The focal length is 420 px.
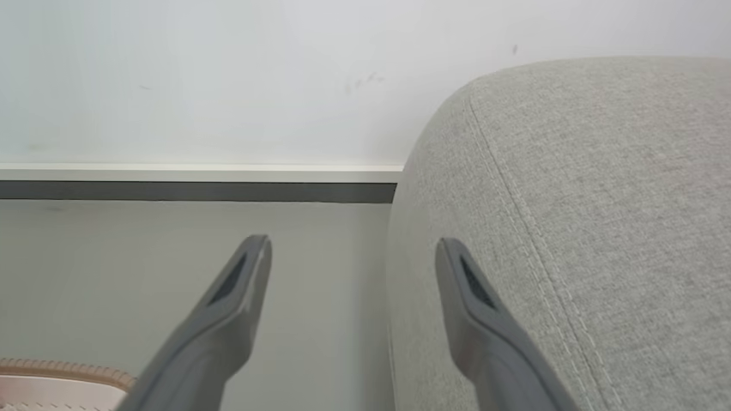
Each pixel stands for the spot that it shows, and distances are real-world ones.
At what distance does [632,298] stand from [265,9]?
0.484m

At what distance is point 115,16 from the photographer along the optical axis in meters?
0.494

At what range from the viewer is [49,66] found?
1.737ft

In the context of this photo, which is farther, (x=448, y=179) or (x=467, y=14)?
(x=467, y=14)

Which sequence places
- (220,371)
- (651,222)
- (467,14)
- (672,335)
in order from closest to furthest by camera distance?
(220,371), (672,335), (651,222), (467,14)

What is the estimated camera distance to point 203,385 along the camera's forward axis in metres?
0.072

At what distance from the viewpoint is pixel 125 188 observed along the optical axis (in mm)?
653

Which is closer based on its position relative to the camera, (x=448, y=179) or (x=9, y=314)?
(x=448, y=179)

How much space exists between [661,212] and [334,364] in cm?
39.2

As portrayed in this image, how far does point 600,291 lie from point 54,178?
737 millimetres

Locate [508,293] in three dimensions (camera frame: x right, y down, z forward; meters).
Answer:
(0.061, 0.038, 0.180)

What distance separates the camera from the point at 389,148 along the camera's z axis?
626mm

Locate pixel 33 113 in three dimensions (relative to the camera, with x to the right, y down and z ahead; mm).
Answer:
(-465, -129, 571)

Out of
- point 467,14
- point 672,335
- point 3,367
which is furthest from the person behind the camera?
point 467,14

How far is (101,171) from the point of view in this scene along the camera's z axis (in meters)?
0.623

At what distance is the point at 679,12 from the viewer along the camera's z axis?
19.87 inches

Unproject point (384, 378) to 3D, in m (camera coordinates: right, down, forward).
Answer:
(0.021, 0.197, 0.470)

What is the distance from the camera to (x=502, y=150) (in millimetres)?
235

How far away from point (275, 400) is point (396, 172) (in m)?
0.358

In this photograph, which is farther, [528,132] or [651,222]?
[528,132]

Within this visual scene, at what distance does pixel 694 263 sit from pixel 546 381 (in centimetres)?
12.3

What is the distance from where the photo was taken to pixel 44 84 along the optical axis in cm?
54.4

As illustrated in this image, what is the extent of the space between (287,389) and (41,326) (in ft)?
1.057
